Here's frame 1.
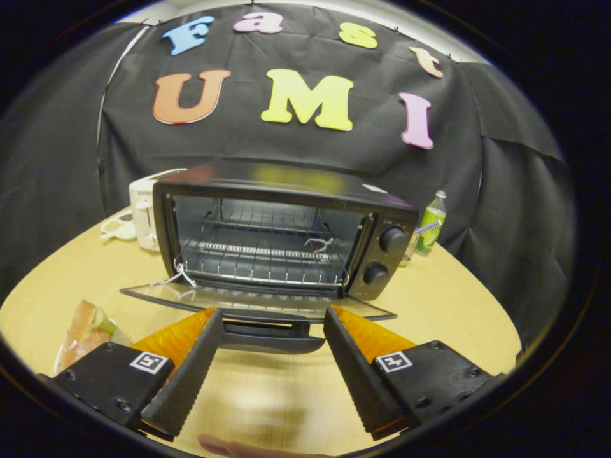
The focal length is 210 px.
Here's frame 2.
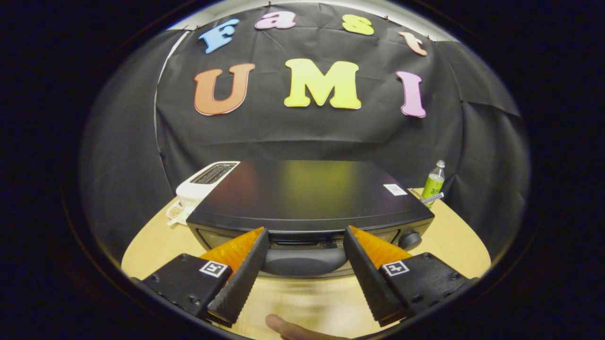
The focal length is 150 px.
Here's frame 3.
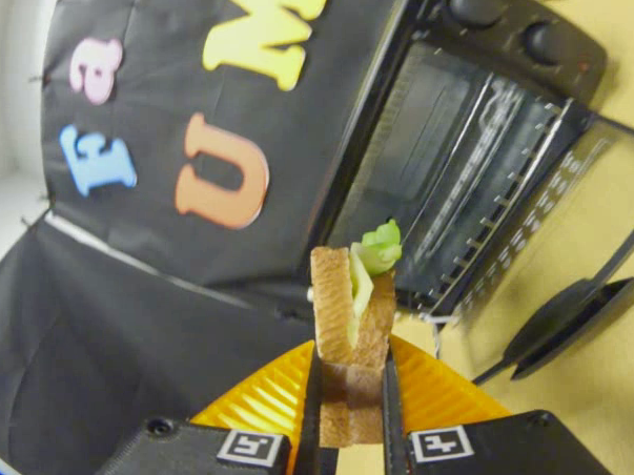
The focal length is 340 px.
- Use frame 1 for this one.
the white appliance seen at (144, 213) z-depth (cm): 29.6
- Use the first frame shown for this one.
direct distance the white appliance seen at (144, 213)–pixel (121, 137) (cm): 62.1
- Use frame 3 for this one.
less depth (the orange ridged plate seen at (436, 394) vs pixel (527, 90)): orange ridged plate seen at (436, 394)
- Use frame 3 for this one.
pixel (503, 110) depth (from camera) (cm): 22.1
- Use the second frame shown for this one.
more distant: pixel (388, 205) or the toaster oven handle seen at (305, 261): pixel (388, 205)
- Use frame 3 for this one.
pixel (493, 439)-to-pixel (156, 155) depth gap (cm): 88.8
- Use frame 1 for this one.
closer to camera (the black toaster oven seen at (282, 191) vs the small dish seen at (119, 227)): black toaster oven
